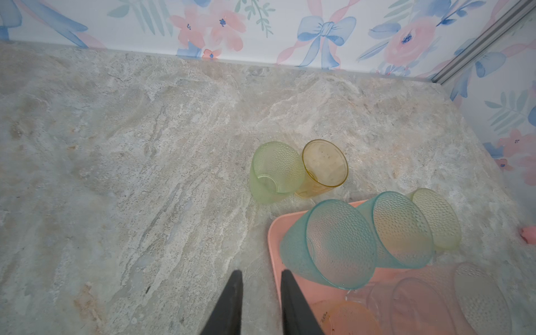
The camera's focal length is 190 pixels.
**Question:** Suppose a fan blew on the frosted dimpled plastic tumbler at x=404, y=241 from the side that faces the centre of the picture. Which way would it get pushed, left or right?
**Answer:** right

**Question:** On which side of the frosted dimpled plastic tumbler, right or left as the camera sees it, should a brace go so it doesn't tip when the gripper pulls it sideways?
**Answer:** left

